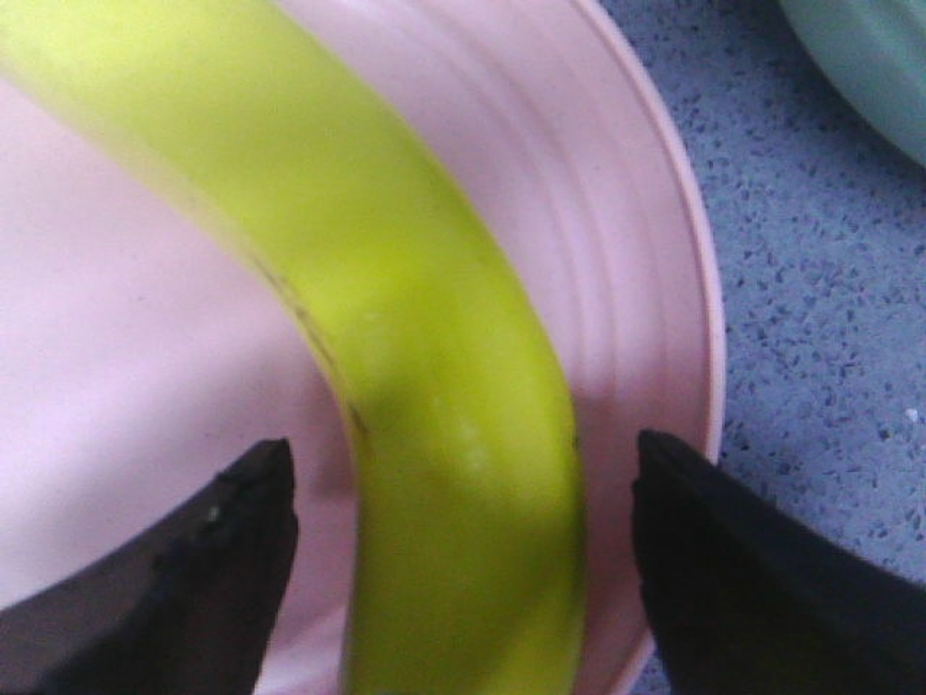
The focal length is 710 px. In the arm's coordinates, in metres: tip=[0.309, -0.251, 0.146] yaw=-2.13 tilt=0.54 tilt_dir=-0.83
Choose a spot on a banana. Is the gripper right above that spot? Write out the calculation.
Banana: pixel (213, 97)
Going straight down, the gripper lands at: (461, 521)
Error right in the picture ≈ -0.041 m
Error up in the picture ≈ 0.060 m
Picture right, in the arm's axes = (cos(yaw), sin(yaw)) = (cos(-2.13), sin(-2.13)) = (-0.531, -0.848)
Picture up, in the arm's axes = (-sin(yaw), cos(yaw)) = (0.848, -0.531)
Move = error right × picture right + error up × picture up = -0.041 × (-0.531, -0.848) + 0.060 × (0.848, -0.531) = (0.073, 0.003) m
Target = tip + move = (0.309, -0.251) + (0.073, 0.003) = (0.382, -0.248) m
Length of the move = √(0.073² + 0.003²) = 0.073 m
Lined up (within 0.02 m)? 0.073 ≥ 0.02, so no
